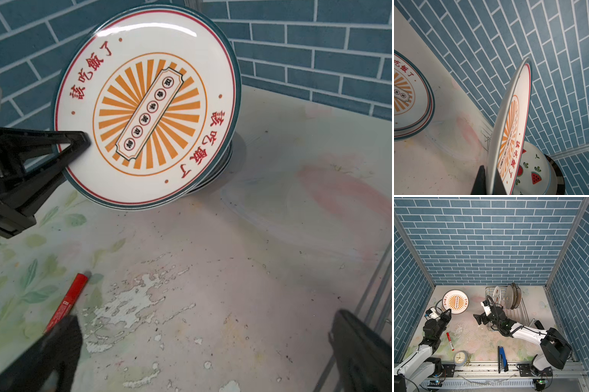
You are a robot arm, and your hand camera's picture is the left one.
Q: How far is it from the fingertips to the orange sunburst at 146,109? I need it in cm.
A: Distance is 18.8 cm.
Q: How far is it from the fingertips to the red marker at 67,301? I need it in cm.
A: Distance is 32.1 cm.
